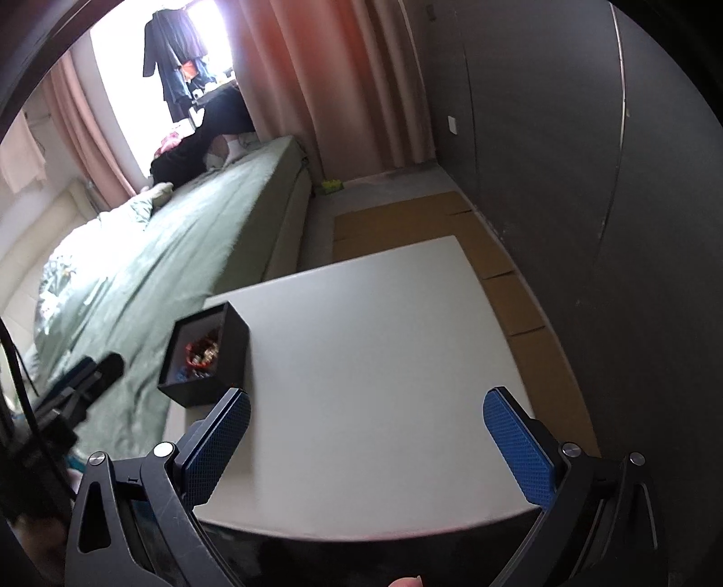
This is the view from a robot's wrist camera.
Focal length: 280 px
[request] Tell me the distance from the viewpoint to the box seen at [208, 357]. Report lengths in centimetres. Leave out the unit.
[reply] 30.4
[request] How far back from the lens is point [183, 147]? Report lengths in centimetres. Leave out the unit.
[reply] 130.5
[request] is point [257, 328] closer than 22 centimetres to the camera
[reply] No
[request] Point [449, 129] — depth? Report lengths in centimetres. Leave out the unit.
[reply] 112.4
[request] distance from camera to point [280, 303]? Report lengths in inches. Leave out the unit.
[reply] 15.3
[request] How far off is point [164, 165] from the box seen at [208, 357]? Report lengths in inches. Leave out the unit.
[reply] 74.1
